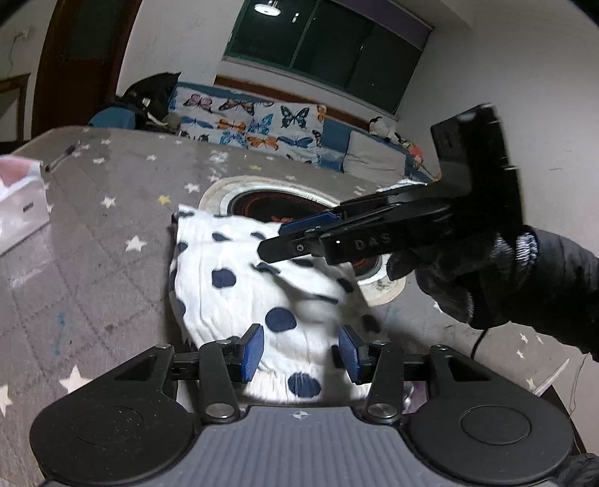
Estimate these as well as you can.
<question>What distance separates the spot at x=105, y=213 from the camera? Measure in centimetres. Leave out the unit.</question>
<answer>27.5</answer>
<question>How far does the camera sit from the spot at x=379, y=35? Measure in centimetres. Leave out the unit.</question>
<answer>223.2</answer>
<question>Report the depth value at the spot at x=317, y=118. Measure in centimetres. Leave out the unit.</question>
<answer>193.6</answer>
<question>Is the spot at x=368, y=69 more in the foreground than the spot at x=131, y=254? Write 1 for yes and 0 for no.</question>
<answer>0</answer>
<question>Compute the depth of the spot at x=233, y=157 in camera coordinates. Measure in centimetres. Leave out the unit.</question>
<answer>56.3</answer>
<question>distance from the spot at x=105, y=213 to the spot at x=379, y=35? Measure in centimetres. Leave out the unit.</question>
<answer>333.1</answer>
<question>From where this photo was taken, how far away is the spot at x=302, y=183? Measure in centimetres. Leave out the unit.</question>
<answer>56.7</answer>
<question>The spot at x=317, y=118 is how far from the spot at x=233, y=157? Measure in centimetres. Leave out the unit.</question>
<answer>165.1</answer>
